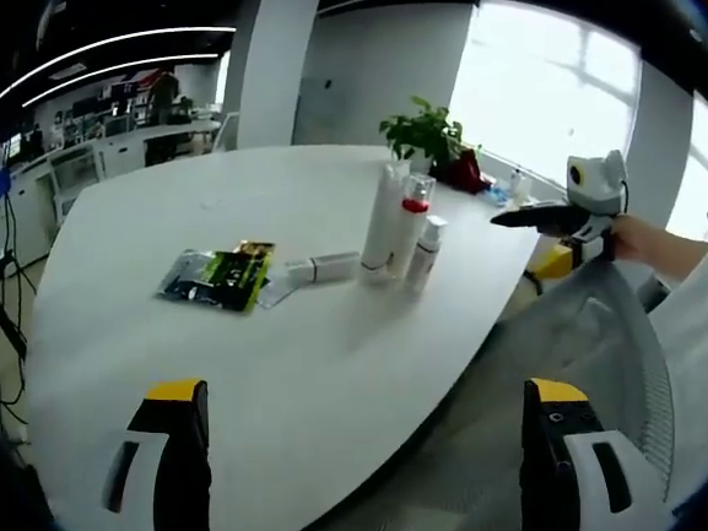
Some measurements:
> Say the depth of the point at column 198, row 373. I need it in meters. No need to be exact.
0.22 meters
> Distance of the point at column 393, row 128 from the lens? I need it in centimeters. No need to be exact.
103 centimeters
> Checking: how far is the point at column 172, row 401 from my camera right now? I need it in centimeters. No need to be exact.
7 centimeters
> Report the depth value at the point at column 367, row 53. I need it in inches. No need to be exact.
93 inches
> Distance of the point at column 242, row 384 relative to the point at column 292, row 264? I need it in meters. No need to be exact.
0.19 meters
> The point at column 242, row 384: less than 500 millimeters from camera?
yes
